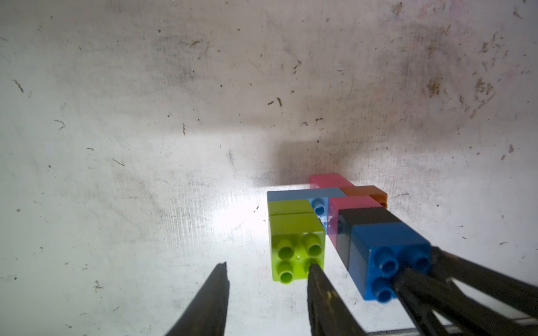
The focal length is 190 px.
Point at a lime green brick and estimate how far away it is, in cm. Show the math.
Location: (296, 231)
Edges: (271, 249), (324, 246)
Apparent size = √((324 - 271)² + (249 - 246)²) = 53 px
Actual size ≈ 3.1 cm
Distance from the camera = focal length · actual size / apparent size = 190 · 3.1 / 53 = 11.1 cm
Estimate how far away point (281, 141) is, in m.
0.19
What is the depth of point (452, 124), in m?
0.19
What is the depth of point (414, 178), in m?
0.21
